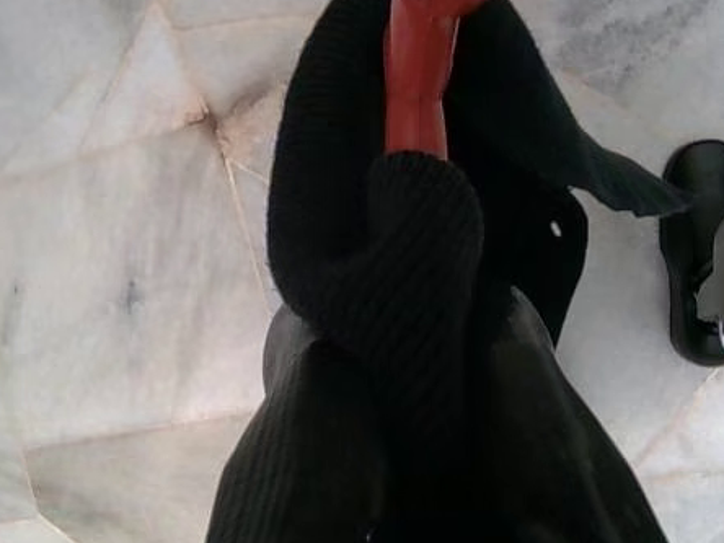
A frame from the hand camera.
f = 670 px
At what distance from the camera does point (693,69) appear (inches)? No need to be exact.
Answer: 23
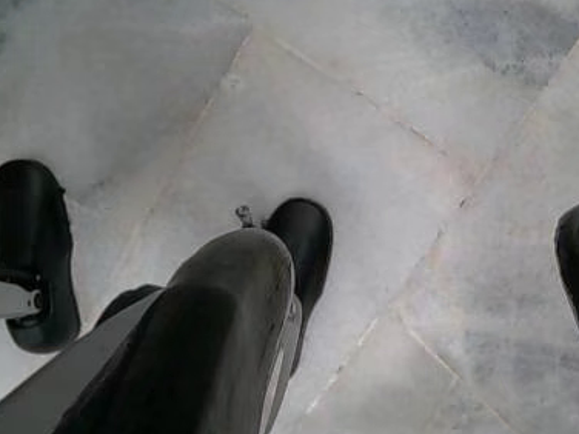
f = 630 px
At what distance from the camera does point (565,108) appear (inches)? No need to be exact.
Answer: 24
